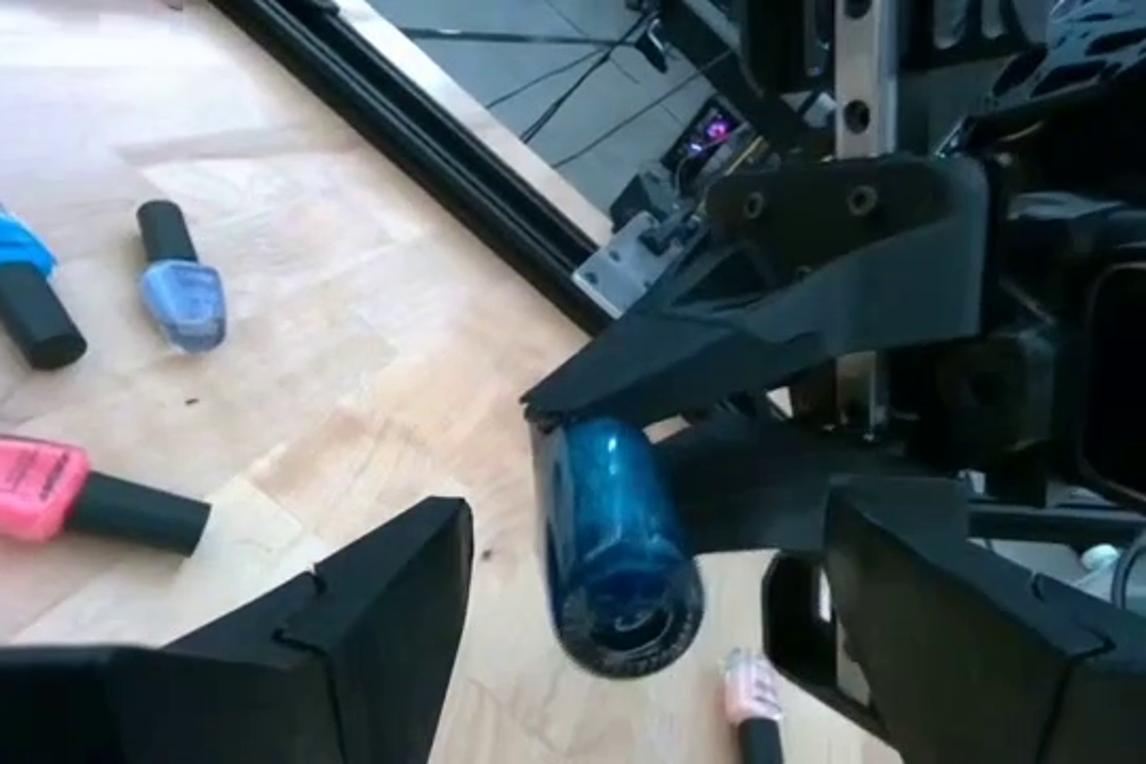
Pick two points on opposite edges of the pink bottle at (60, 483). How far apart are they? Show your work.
Real span ~ 2.4 cm
Opposite edges: (51, 538), (67, 444)
Span in pixels = sqrt((67 - 51)**2 + (538 - 444)**2) = 95 px
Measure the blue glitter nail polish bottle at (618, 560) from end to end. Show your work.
Real span ~ 3.6 cm
Opposite edges: (590, 419), (641, 675)
Span in pixels = sqrt((641 - 590)**2 + (675 - 419)**2) = 261 px
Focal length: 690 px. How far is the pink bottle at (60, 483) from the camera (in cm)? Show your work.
Depth = focal length * real span / span in pixels = 690 * 2.4 / 95 = 17.4 cm
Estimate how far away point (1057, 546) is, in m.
0.381
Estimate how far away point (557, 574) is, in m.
0.089
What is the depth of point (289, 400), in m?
0.250
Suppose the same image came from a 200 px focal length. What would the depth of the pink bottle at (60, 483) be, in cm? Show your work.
Depth = focal length * real span / span in pixels = 200 * 2.4 / 95 = 5.1 cm
